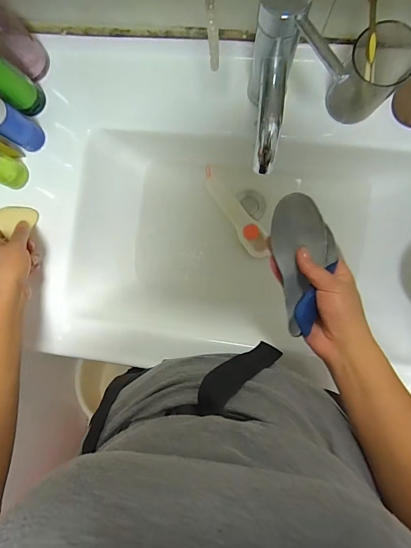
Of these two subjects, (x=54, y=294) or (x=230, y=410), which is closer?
(x=230, y=410)

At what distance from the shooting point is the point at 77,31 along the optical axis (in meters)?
0.494

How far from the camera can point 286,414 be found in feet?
1.087

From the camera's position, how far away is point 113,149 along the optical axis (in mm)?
543

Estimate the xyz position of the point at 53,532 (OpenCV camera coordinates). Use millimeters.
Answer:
(-73, 123, 160)

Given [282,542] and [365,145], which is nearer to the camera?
[282,542]

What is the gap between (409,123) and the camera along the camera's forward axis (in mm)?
474

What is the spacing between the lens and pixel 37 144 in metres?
0.512

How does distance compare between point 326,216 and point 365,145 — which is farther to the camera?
point 326,216

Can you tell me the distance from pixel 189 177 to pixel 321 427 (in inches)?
17.00

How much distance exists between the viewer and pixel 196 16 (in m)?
0.463

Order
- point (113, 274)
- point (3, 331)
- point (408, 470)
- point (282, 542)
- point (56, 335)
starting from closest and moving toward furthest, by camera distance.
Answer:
point (282, 542)
point (408, 470)
point (3, 331)
point (56, 335)
point (113, 274)

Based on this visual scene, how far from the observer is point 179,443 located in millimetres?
264

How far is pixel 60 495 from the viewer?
17.3cm

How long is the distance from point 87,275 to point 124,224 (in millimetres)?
108

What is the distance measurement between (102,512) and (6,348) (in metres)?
0.295

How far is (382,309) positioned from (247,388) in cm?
33.2

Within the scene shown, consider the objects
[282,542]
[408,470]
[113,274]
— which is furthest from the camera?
[113,274]

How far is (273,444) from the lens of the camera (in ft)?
0.890

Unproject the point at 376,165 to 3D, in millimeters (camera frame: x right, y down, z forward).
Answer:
(266, -169, 561)

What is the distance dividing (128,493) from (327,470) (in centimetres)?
16.6

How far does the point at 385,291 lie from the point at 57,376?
917 millimetres

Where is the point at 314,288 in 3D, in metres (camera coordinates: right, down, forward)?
(0.121, 0.016, 0.394)
